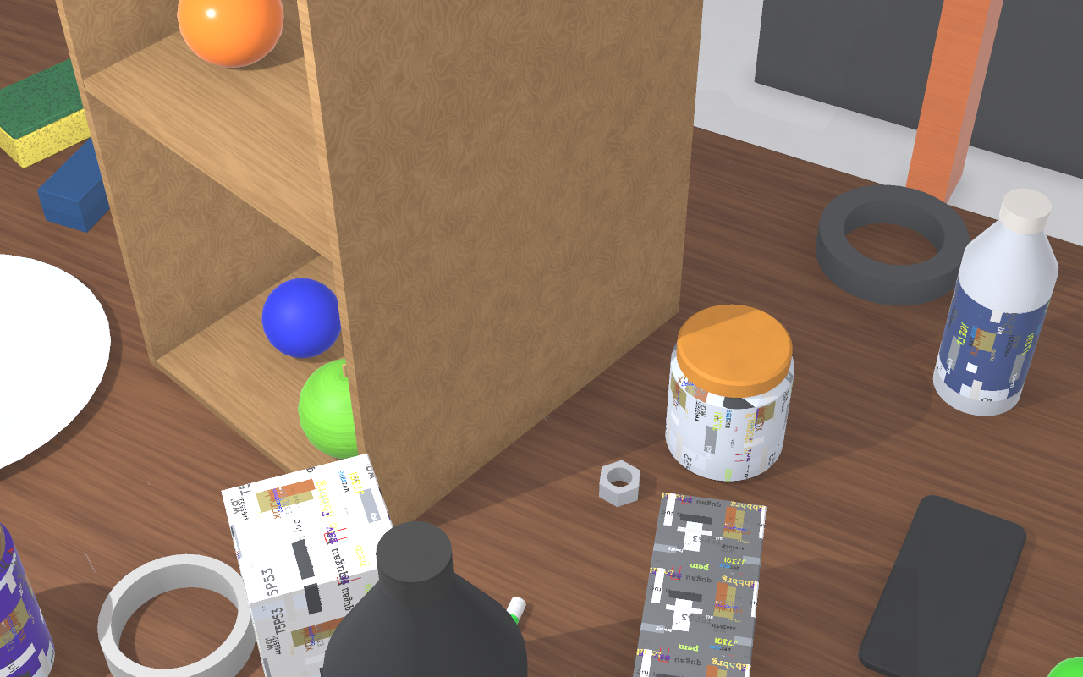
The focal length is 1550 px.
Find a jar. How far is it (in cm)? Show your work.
Location: (729, 392)
Edge pixels: (723, 479), (737, 305)
Size in pixels = √((737 - 723)² + (479 - 305)²) = 175 px
Real size ≈ 11.6 cm
Distance = focal length · real size / size in pixels = 1550 · 11.6 / 175 = 102.7 cm
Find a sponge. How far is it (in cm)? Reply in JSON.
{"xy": [42, 115], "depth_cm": 127.3}
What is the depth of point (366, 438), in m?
0.930
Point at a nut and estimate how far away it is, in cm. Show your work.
Location: (623, 475)
Edge pixels: (617, 506), (621, 461)
Size in pixels = √((621 - 617)² + (506 - 461)²) = 45 px
Real size ≈ 3.2 cm
Distance = focal length · real size / size in pixels = 1550 · 3.2 / 45 = 110.2 cm
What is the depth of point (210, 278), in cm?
111.3
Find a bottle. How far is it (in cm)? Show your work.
Location: (997, 309)
Edge pixels: (955, 287), (1045, 315)
Size in pixels = √((1045 - 955)² + (315 - 287)²) = 94 px
Real size ≈ 6.1 cm
Distance = focal length · real size / size in pixels = 1550 · 6.1 / 94 = 100.6 cm
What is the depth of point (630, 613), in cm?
96.6
